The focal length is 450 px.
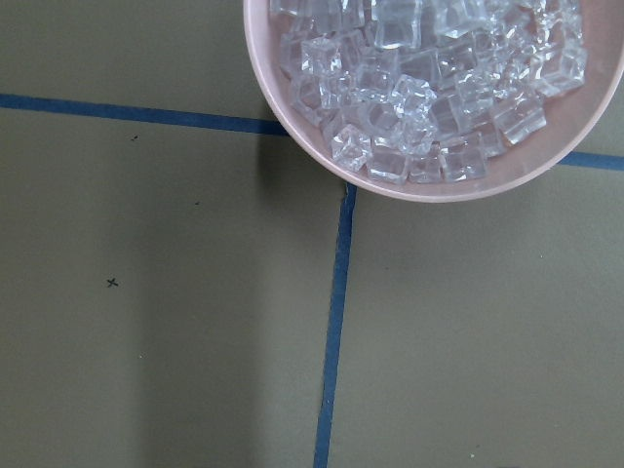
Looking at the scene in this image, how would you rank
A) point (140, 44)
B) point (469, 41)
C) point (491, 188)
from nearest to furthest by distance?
point (491, 188)
point (469, 41)
point (140, 44)

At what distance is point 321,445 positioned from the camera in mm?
339

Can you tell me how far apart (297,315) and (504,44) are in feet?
0.73

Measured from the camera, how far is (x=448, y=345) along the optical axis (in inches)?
13.25

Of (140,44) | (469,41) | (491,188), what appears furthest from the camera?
(140,44)

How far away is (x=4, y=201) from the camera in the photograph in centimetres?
33.1

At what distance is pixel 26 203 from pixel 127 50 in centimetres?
13.4

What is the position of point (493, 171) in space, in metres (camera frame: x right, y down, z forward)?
(0.104, -0.035, 0.259)

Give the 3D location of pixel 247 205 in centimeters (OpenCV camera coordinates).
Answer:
(-4.9, -2.0, 33.2)

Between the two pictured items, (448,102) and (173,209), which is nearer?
(448,102)

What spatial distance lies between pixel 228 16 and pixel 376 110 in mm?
142

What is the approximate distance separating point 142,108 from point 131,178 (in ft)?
0.17

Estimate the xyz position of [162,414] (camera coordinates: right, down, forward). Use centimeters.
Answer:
(-11.3, 13.7, 33.8)

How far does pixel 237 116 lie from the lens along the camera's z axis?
329 mm

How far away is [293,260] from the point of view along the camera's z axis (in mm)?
334

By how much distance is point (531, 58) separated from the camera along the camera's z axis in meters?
0.27

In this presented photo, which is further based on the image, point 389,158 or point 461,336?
point 461,336

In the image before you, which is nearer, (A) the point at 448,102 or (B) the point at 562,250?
(A) the point at 448,102

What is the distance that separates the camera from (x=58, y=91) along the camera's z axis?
328 mm

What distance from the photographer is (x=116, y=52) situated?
327 mm

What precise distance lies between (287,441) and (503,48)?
305mm

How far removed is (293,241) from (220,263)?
0.06m

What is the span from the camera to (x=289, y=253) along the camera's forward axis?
0.33 metres
